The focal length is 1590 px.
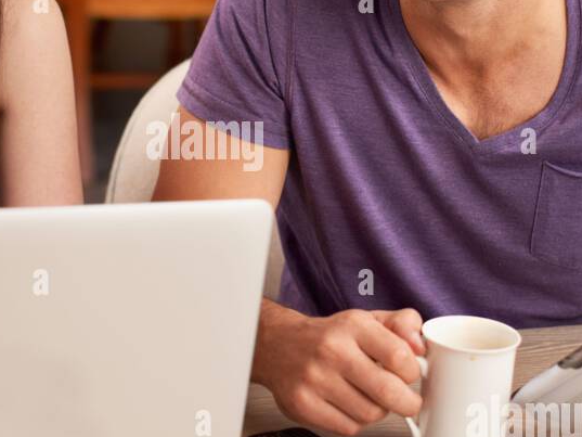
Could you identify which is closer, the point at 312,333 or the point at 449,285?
the point at 312,333

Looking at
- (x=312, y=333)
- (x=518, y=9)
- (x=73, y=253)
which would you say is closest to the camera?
(x=73, y=253)

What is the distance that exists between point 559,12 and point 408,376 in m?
0.54

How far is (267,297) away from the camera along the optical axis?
5.55ft

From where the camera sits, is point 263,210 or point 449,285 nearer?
point 263,210

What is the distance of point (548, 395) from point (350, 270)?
43 centimetres

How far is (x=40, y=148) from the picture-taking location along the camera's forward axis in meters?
1.73

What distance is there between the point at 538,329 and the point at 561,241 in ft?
0.33

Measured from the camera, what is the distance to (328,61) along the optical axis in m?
1.66

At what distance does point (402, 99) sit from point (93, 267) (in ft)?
2.17

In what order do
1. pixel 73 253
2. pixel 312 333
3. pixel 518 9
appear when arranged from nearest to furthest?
pixel 73 253 → pixel 312 333 → pixel 518 9

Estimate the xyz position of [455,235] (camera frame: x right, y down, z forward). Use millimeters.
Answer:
(174, 18, 1700)

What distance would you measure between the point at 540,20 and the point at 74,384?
29.6 inches

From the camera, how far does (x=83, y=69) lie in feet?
12.6

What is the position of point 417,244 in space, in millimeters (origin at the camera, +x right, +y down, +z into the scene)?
(135, 28, 1713)

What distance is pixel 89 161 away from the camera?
156 inches

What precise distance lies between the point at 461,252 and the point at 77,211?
747 millimetres

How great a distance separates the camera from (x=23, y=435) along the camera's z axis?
111 centimetres

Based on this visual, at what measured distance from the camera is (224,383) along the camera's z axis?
1.14 m

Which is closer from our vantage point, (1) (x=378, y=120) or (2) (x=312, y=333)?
(2) (x=312, y=333)

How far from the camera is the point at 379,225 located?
1.69 meters

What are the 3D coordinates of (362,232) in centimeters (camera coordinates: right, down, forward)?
(8, 2, 171)

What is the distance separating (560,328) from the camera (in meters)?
1.62
